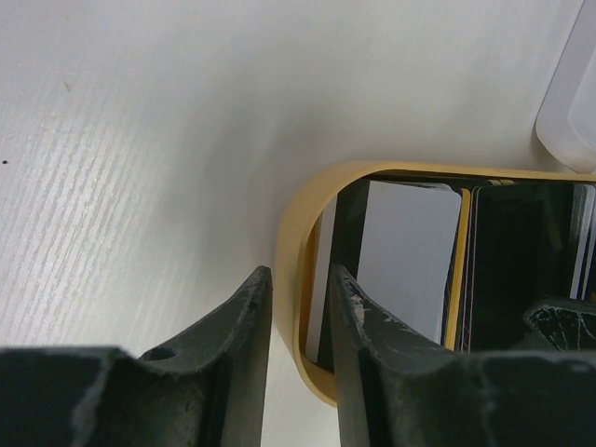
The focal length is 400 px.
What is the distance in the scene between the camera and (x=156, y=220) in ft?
0.55

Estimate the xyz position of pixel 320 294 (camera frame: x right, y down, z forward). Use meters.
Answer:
(0.010, 0.032, 0.181)

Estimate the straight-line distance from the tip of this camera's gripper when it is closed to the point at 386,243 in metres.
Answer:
0.04

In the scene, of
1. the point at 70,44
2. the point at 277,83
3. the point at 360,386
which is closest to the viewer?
the point at 360,386

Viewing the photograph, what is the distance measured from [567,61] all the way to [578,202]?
8.1 cm

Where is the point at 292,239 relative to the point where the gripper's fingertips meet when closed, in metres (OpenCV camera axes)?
(-0.003, -0.013, 0.012)

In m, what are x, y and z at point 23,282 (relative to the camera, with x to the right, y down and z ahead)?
(-0.107, 0.023, 0.158)

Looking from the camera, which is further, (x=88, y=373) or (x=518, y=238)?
(x=518, y=238)

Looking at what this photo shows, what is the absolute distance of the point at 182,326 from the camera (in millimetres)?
179

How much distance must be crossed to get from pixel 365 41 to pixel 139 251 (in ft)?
0.45

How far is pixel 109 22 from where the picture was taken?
0.498ft

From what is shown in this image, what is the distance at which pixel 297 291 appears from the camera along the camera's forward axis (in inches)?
6.07

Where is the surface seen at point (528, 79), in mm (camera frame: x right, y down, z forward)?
(123, -77, 212)

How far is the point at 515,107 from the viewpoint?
21.2 cm

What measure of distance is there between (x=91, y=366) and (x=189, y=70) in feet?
0.50

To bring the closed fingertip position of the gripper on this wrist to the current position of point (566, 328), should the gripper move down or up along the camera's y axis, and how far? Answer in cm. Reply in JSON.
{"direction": "down", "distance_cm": 2.4}

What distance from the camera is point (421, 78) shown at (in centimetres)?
19.3

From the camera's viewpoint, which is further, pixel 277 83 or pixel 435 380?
pixel 277 83

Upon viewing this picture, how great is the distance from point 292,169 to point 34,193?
0.10m

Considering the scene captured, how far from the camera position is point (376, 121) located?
0.624 ft

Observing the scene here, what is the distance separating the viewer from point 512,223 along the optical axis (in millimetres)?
175

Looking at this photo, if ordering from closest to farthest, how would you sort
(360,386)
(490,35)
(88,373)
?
(88,373) → (360,386) → (490,35)

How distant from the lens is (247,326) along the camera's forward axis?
89mm

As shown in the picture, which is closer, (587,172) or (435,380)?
(435,380)

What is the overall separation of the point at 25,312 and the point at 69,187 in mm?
53

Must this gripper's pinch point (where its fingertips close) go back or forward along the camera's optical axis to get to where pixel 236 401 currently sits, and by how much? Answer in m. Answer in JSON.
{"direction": "back", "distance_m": 0.082}

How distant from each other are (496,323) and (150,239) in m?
0.16
